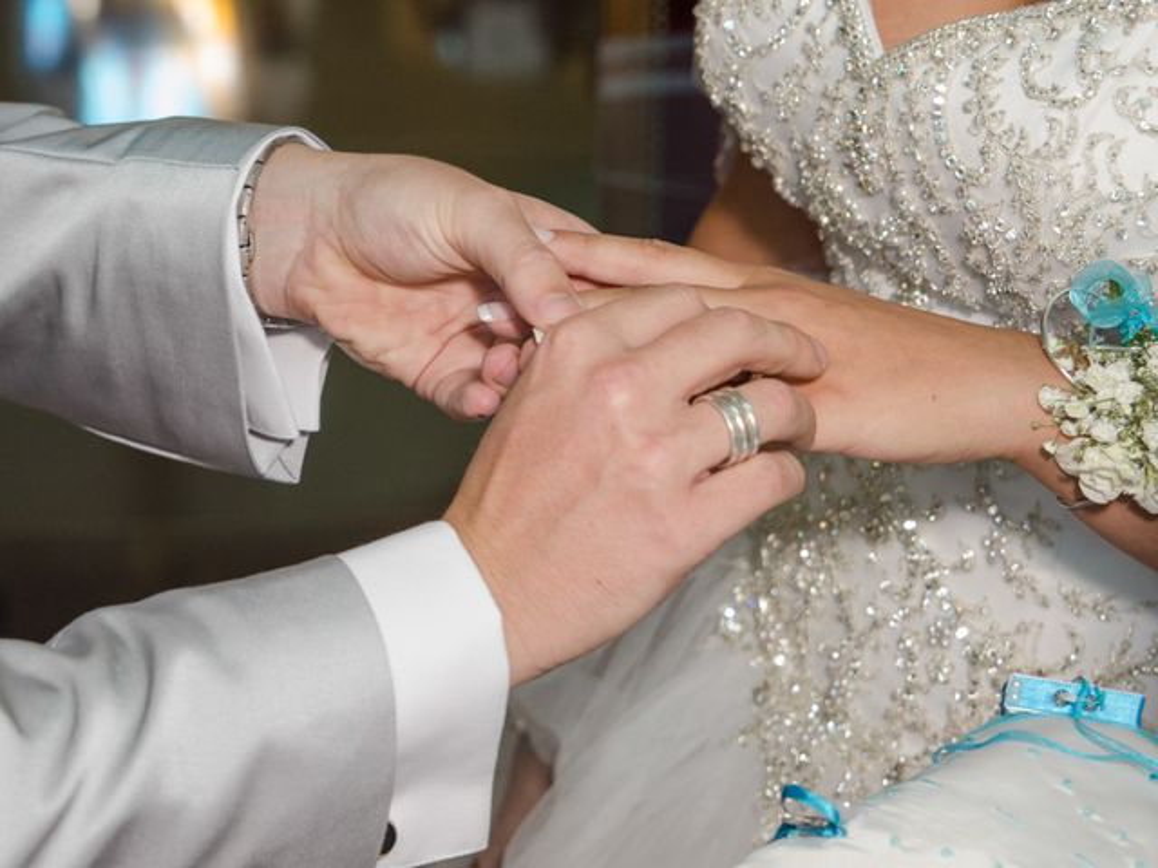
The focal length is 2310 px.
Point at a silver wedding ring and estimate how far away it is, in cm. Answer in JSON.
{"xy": [735, 424], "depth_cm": 71.5}
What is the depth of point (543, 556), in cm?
70.6
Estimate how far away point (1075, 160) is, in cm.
81.5
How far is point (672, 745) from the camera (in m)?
0.933
